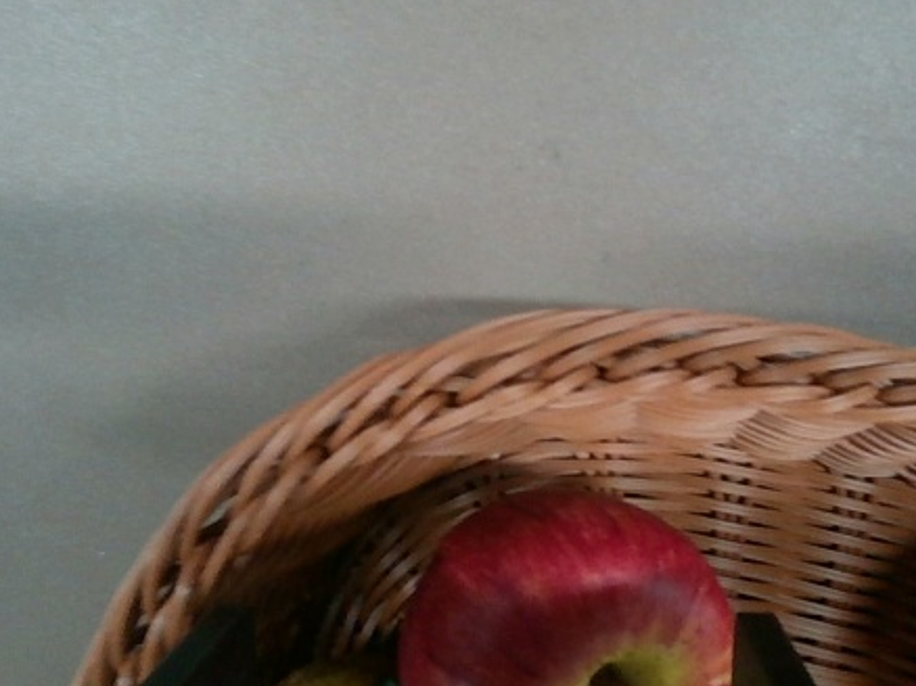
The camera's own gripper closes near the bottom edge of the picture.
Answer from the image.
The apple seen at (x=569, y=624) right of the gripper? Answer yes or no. yes
